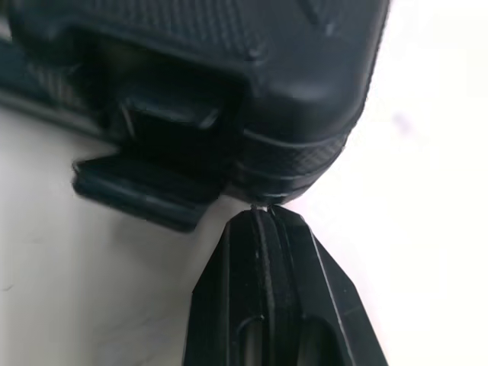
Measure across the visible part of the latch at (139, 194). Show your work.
Real size ≈ 1.3 cm
Opposite edges: (132, 214), (152, 162)
Size in pixels = √((152 − 132)² + (214 − 162)²) = 56 px
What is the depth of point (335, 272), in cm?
6.3
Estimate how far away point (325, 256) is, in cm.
6.6
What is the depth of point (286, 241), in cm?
6.8
